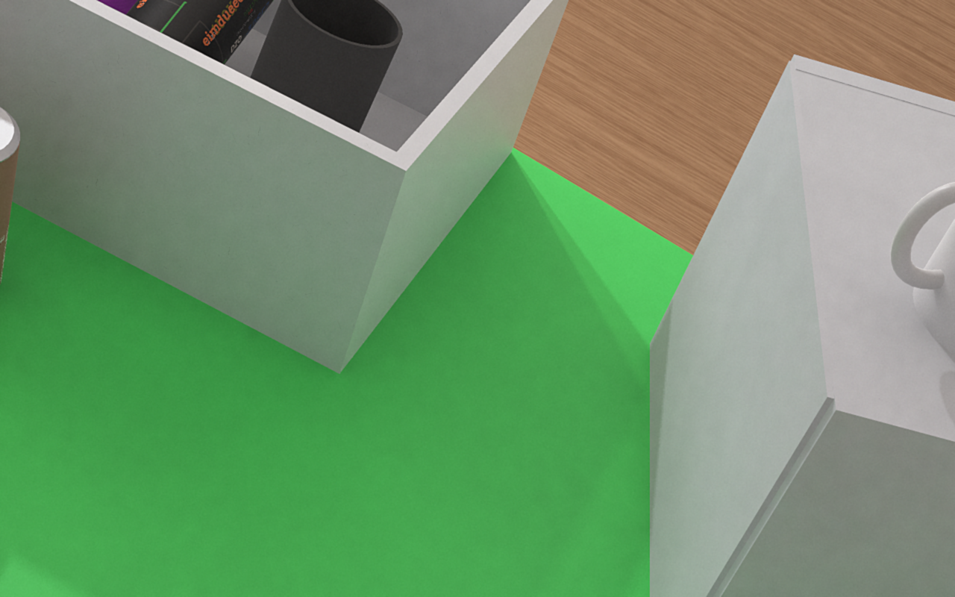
I'm trying to tell which is farther from the camera, pixel (656, 8) or pixel (79, 399). -> pixel (656, 8)
What's the straight distance from pixel (386, 274) over to pixel (79, 399)? [m] -> 0.204
Let me know whether pixel (168, 278) is farther from the camera than 0.81 m. Return a boolean. -> True
